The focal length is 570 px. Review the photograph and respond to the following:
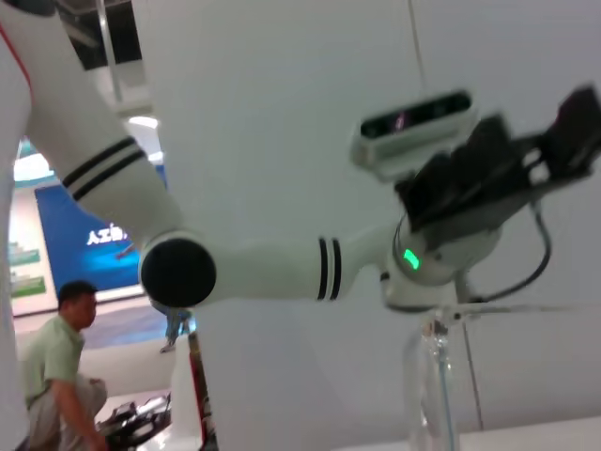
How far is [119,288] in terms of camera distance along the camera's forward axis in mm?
5014

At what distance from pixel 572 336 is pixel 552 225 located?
0.15 metres

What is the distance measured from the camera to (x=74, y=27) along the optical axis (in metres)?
3.91

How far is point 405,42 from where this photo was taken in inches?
29.81

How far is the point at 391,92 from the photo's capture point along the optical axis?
0.76 meters

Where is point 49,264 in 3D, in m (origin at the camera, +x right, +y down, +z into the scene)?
(-2.310, 0.338, 5.151)

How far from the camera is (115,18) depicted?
12.613 ft

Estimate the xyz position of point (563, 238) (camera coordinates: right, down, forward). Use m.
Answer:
(0.339, 0.015, 0.755)

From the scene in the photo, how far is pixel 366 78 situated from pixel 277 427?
20.09 inches

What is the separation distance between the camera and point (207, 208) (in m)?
0.81

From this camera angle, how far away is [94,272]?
5.04 meters

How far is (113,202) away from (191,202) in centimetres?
35.0

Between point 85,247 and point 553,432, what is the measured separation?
4.84m

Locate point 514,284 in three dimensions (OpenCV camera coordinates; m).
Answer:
(0.278, 0.077, 0.768)

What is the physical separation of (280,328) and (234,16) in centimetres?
43.9

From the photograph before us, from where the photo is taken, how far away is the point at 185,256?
458 millimetres

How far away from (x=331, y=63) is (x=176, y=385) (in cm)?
179.5

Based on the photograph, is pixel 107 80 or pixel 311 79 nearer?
pixel 311 79

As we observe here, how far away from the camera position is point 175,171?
811 mm

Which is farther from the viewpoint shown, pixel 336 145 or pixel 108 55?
pixel 108 55
